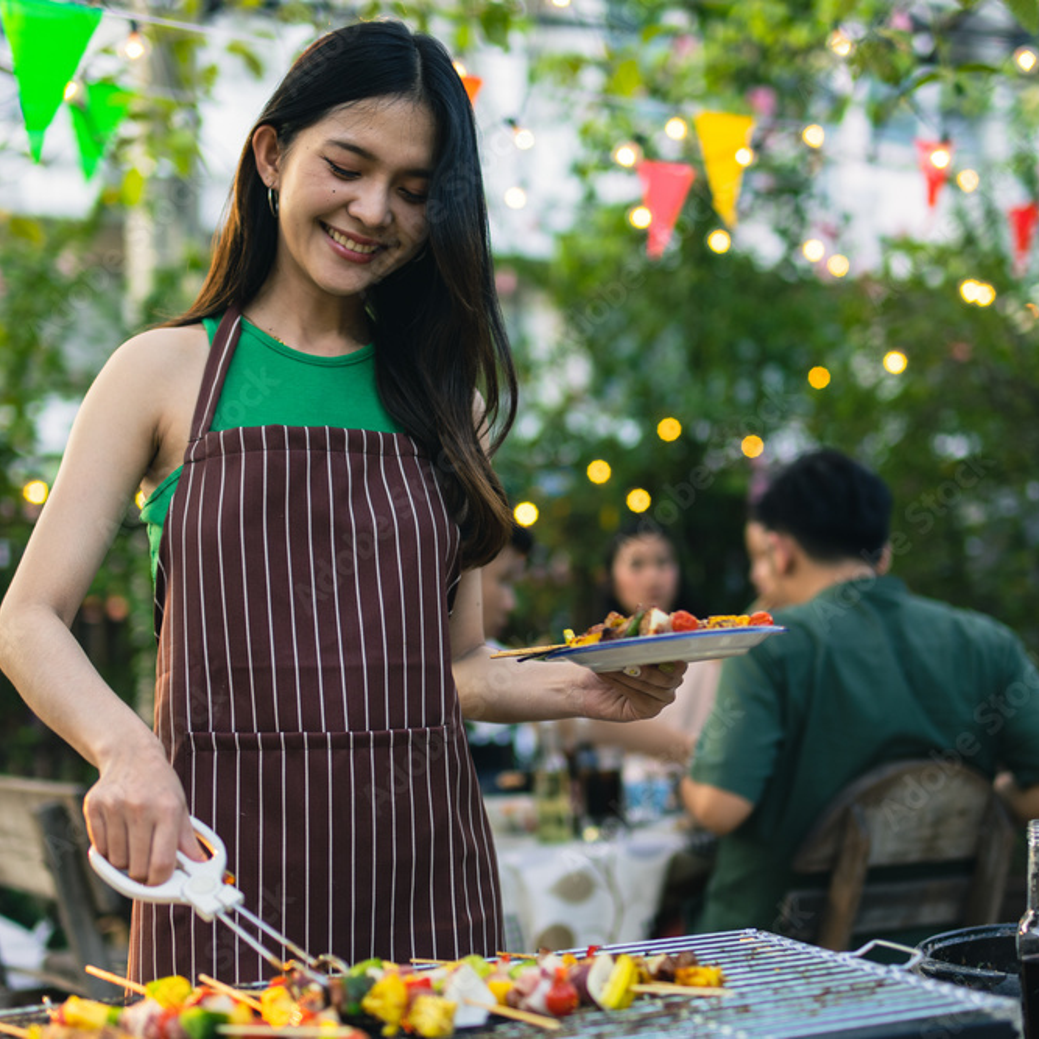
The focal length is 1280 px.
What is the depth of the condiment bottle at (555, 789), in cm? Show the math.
Endpoints: (546, 722), (555, 842)
Actual span ≈ 35.0 cm
Apparent span = √((555 − 546)² + (842 − 722)²) = 120 px
Depth = focal length × actual span ÷ apparent span = 1280 × 35.0 ÷ 120 = 373.3 cm
